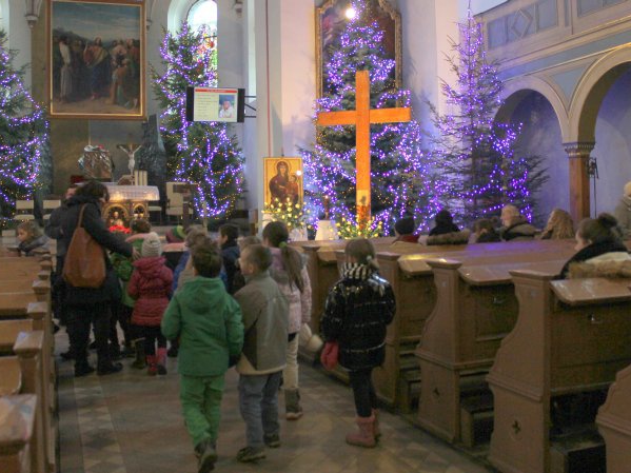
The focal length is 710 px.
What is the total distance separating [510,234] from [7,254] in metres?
6.01

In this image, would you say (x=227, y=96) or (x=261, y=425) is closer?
(x=261, y=425)

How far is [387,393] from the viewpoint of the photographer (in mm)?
5057

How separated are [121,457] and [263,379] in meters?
0.96

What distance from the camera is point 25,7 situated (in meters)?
21.3

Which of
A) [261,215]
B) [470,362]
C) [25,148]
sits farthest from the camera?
[25,148]

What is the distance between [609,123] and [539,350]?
1205cm

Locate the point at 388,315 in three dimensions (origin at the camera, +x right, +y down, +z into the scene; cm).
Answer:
(42, 46, 410)

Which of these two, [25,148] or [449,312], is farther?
[25,148]

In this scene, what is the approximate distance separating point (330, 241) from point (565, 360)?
4529 mm

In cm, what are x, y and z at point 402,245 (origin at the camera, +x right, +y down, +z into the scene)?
(81, 9, 652)

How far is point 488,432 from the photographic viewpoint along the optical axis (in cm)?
426

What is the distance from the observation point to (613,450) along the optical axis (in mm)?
3118

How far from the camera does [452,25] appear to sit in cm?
1517

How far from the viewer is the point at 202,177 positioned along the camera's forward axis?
19.5 m

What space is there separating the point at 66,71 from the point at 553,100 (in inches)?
440

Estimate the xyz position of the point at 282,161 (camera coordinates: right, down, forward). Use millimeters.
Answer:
(-650, -1490, 14064)

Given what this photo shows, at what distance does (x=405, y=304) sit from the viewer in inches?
202

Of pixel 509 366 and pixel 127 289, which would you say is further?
pixel 127 289

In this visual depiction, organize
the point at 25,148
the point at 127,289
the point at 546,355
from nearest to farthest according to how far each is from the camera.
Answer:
the point at 546,355 → the point at 127,289 → the point at 25,148

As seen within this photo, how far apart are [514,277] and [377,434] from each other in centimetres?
133

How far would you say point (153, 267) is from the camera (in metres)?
5.81

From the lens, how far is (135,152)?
20.1 meters
